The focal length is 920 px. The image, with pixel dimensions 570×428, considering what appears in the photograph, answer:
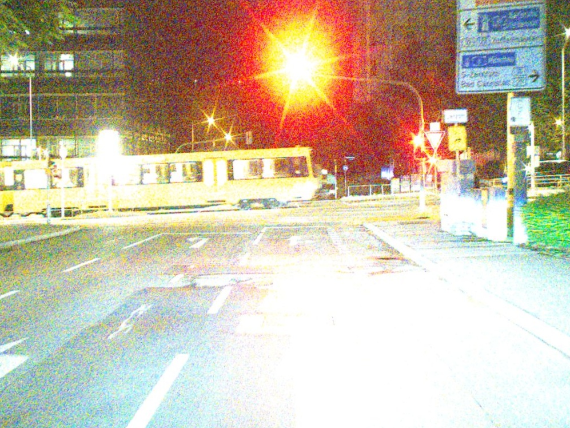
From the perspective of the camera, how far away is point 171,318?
1112cm

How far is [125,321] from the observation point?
10862 millimetres

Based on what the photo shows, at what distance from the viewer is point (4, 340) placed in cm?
958

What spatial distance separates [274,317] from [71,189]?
4773 cm

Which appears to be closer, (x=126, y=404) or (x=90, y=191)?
(x=126, y=404)

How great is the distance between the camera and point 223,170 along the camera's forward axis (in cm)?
5545

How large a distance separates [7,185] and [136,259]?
139ft

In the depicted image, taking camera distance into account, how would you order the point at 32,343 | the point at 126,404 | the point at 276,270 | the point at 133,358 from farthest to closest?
1. the point at 276,270
2. the point at 32,343
3. the point at 133,358
4. the point at 126,404

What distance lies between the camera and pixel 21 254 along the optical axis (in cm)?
2142

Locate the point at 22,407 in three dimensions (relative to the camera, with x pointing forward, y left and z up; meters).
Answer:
(6.55, 1.81, -1.27)

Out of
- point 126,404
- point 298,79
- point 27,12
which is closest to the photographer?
point 126,404

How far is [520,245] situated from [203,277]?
708 centimetres

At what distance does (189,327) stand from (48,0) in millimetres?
13215

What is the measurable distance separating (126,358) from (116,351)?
0.90 ft

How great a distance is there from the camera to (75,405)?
6.59m

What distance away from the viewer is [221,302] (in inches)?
486

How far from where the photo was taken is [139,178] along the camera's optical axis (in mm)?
58102

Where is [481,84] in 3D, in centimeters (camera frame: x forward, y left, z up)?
(1988, -428, 268)

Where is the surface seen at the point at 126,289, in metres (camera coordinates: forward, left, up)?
(13.78, 2.32, -1.06)

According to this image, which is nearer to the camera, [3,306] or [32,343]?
[32,343]

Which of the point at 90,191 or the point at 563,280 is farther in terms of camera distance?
the point at 90,191

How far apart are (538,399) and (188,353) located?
10.7 ft

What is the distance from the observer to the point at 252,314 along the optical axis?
435 inches
